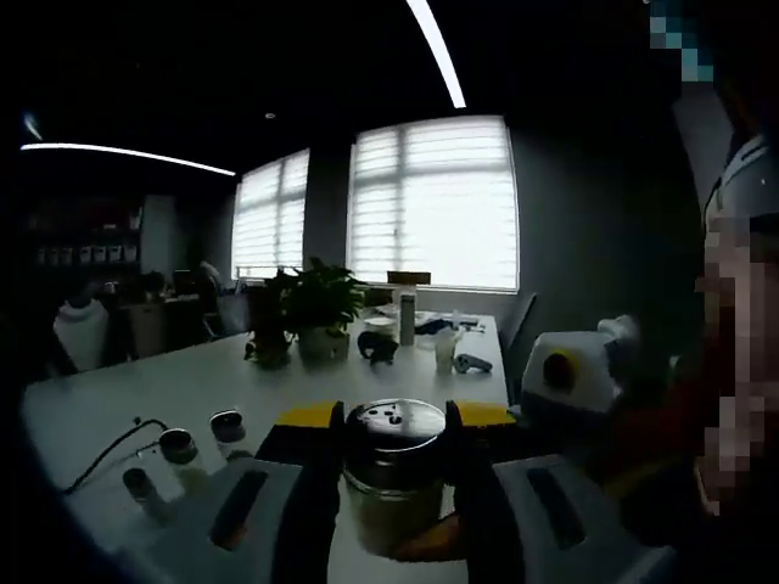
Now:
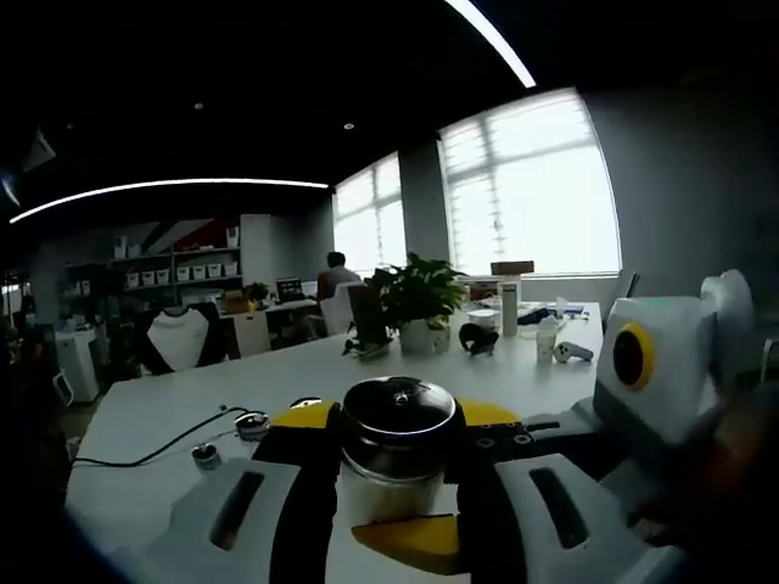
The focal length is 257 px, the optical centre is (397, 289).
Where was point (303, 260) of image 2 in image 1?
[199, 251]
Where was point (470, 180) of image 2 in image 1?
[378, 187]
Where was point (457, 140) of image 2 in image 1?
[372, 146]
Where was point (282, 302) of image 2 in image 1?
[178, 295]
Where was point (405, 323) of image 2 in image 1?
[305, 328]
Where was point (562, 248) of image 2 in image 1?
[460, 262]
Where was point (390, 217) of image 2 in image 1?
[291, 214]
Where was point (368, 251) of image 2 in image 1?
[264, 247]
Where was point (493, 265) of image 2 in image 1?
[390, 274]
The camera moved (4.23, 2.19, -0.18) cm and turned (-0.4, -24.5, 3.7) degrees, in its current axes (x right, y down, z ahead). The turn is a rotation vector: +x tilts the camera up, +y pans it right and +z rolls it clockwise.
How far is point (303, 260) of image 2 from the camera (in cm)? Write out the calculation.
In image 1: (199, 251)
Lens distortion: too large to triangulate
Depth ≈ 508.1 cm
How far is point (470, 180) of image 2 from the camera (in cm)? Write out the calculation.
In image 1: (378, 187)
Lens distortion: too large to triangulate
Depth ≈ 241.3 cm
